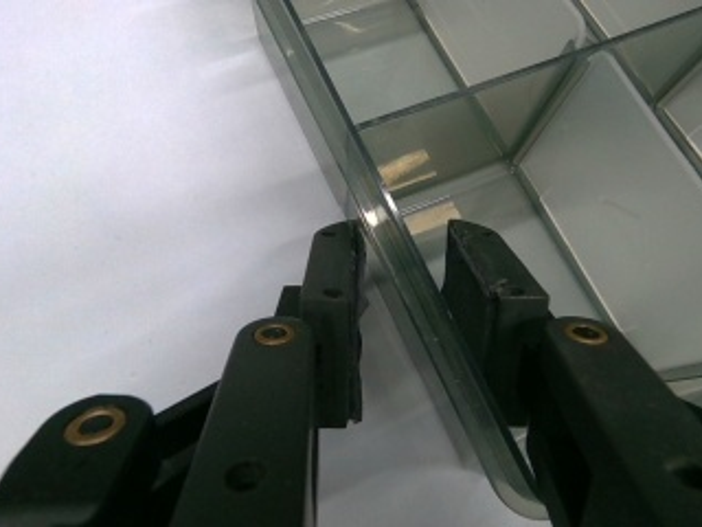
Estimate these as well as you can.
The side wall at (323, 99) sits 8.2 cm from the camera.
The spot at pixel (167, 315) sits 10.8 cm from the camera.
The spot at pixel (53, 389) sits 10.1 cm from the camera.
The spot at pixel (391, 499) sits 9.7 cm from the camera.
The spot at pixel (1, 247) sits 11.1 cm from the camera.
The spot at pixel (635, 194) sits 8.8 cm from the camera.
